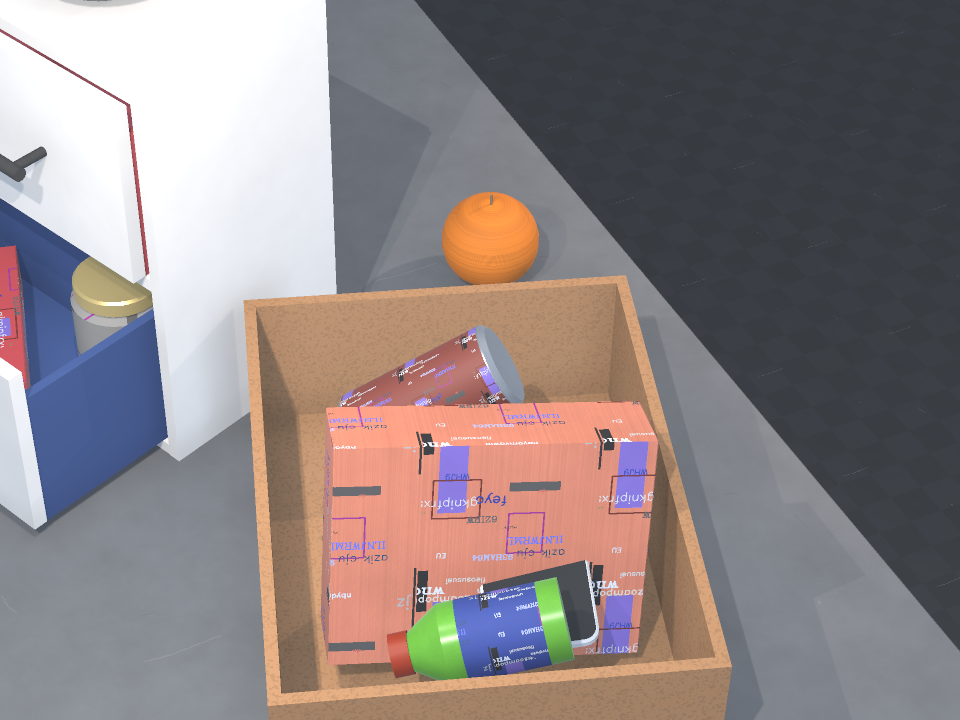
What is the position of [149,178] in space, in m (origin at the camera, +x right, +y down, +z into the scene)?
(-0.232, -0.128, 1.490)

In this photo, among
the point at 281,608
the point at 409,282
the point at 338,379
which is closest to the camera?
the point at 281,608

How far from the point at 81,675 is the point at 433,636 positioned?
284 mm

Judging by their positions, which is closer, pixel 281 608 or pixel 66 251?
pixel 281 608

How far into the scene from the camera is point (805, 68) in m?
3.207

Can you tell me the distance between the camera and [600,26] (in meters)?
3.284

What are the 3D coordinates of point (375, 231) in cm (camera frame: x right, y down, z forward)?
(-9.4, -11.5, 189.7)

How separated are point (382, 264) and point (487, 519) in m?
0.469

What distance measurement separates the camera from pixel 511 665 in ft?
4.572

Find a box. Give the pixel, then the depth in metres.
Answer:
[480, 512], 1.441 metres

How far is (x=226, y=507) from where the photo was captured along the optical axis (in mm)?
1638

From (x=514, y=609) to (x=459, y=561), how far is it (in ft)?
0.261

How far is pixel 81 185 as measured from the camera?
153.4 centimetres

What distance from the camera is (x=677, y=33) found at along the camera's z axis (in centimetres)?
327.3

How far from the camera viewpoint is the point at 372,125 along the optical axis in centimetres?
201.7

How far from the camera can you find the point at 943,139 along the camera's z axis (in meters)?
3.076

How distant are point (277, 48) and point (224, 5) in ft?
0.161

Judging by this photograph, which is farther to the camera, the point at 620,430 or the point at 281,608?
the point at 281,608
